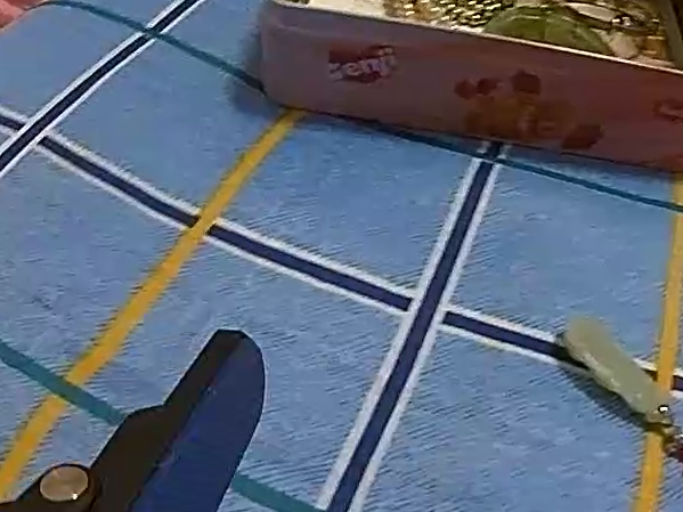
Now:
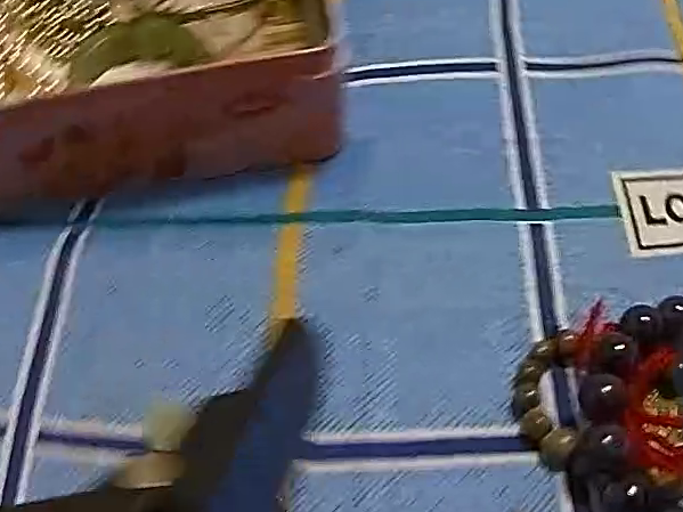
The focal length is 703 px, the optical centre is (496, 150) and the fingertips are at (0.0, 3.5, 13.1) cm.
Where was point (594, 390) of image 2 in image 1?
out of view
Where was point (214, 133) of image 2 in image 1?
[632, 123]
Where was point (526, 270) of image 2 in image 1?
out of view
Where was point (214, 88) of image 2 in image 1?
[651, 86]
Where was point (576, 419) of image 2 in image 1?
out of view
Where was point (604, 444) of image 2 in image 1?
out of view
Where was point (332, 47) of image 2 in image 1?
out of view
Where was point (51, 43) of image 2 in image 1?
[453, 3]
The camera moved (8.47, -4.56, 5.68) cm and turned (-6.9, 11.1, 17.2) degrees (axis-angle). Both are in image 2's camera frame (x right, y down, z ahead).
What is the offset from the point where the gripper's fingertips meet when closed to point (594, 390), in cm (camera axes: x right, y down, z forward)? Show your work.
In image 1: out of view, so can't triangulate
Depth ≈ 17.3 cm
Right of the camera ≈ 2.5 cm
Down from the camera ≈ 6.2 cm
Offset = (right, down, depth) - fingertips = (2.5, 6.2, 17.3) - (0.0, 3.5, 13.1) = (2.5, 2.7, 4.2) cm
Between the fingers? no
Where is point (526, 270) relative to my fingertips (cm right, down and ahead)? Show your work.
In image 1: out of view, so can't triangulate
Depth ≈ 21.8 cm
Right of the camera = (x - centre x) * depth / focal length = (526 - 496) * 21.8 / 703 = 0.9 cm
Down from the camera = (y - centre y) * depth / focal length = (270 - 150) * 21.8 / 703 = 3.7 cm
Offset = (right, down, depth) - fingertips = (0.9, 3.7, 21.8) - (0.0, 3.5, 13.1) = (0.9, 0.2, 8.7) cm
Between the fingers? no
